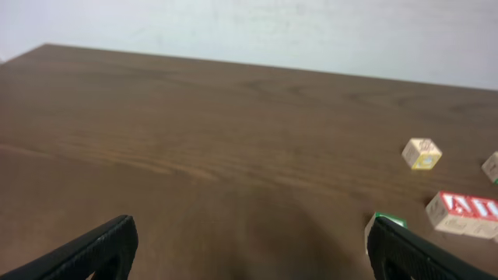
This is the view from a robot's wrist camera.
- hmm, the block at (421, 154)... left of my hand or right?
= right
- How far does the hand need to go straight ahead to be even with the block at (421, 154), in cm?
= 21.6
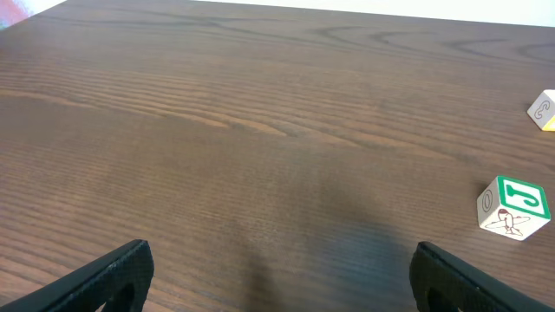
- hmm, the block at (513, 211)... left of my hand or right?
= right
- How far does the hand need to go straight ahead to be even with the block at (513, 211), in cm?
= 8.3
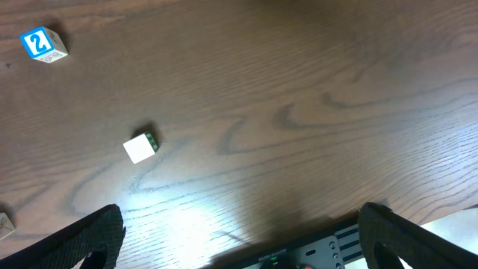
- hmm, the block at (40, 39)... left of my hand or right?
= left
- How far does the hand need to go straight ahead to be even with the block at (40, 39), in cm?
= 23.1
